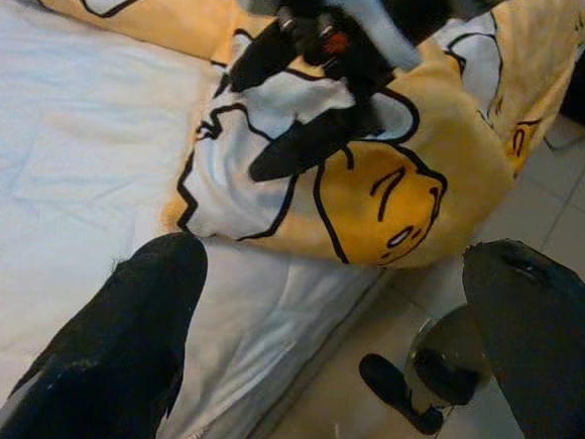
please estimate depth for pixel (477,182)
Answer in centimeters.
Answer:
38.3 cm
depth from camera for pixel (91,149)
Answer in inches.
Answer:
12.9 in
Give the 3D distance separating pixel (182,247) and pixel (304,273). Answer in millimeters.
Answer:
255 mm
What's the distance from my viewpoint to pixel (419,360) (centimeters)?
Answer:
52.6 cm
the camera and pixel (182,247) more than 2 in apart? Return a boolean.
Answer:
True
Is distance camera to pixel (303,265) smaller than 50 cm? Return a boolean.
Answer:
True
